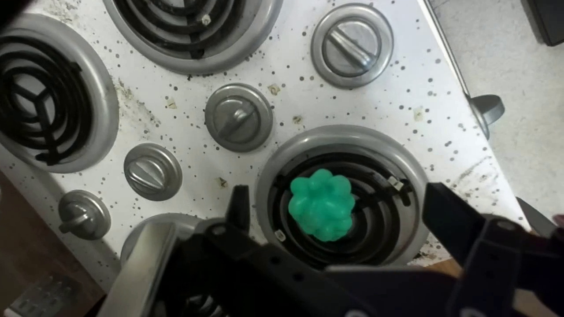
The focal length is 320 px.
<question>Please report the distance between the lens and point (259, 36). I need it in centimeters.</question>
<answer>It's about 22.6 centimeters away.</answer>
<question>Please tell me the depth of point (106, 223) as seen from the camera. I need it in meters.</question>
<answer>Depth: 0.318 meters.</answer>
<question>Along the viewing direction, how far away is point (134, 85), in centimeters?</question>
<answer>Depth: 26.7 centimeters.</answer>
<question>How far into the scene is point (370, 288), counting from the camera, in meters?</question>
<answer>I'd say 0.087 meters.</answer>
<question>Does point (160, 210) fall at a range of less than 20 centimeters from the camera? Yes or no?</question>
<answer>no</answer>
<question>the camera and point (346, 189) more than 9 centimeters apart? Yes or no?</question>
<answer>yes</answer>
